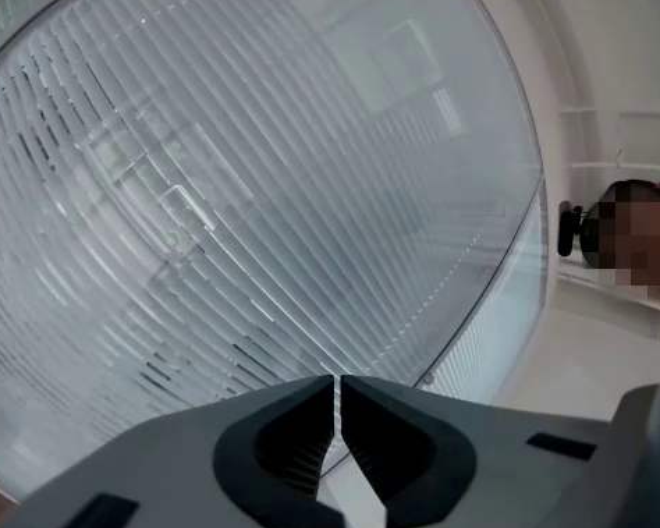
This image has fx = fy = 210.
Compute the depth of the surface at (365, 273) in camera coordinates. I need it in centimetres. The camera is 26.4 cm from the surface at (365, 273).
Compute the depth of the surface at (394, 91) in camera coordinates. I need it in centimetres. The camera is 22.6 cm from the surface at (394, 91).
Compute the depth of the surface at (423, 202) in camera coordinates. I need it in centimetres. The camera is 28.2 cm from the surface at (423, 202).
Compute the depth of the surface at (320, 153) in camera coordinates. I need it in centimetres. The camera is 20.8 cm from the surface at (320, 153).
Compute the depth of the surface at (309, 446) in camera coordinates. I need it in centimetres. The camera is 7.7 cm from the surface at (309, 446).
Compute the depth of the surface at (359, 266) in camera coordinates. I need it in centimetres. The camera is 25.9 cm from the surface at (359, 266).
